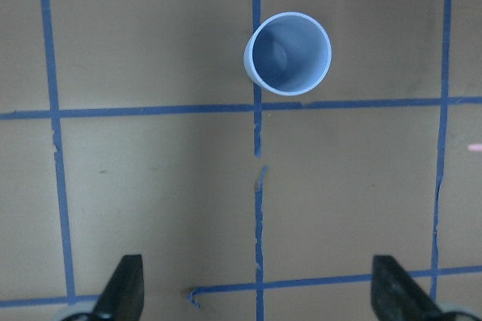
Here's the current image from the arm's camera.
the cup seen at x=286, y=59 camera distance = 18.1 inches
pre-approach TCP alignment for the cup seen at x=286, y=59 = 2.4 inches to the right, 4.3 inches up
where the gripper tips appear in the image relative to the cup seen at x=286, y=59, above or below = below
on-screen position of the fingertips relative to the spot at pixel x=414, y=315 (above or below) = above
